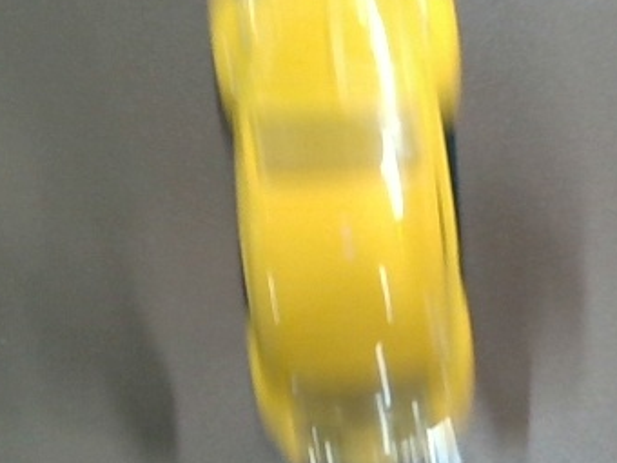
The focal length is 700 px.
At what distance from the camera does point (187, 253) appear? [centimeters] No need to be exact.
16 cm
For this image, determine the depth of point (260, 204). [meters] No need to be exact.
0.12 m
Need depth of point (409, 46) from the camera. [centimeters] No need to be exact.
12 cm
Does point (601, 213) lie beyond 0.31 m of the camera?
no
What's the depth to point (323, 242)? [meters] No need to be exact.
0.11 m
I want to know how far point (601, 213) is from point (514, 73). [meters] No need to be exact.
0.04 m
